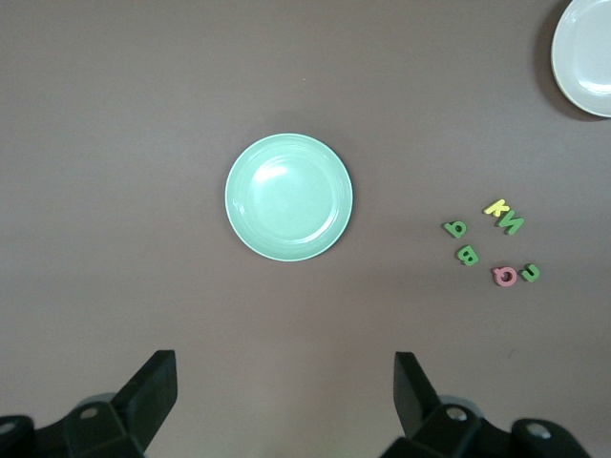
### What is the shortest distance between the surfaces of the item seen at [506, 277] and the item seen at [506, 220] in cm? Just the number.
5.6

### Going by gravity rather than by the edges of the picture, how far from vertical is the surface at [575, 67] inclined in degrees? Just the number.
79

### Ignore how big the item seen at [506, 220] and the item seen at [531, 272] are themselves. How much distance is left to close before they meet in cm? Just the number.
5.8

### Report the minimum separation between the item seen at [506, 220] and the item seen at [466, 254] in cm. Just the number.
5.5

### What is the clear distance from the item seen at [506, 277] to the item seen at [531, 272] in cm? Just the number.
0.9

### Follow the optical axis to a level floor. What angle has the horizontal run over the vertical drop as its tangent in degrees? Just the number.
8

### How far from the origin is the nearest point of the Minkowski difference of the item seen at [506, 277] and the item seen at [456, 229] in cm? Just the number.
7.9

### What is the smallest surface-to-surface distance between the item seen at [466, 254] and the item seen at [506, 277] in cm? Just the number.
3.0

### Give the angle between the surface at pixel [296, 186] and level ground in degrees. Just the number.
1

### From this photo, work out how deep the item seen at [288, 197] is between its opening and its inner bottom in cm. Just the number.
2.0

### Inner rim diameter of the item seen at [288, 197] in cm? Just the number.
18.8

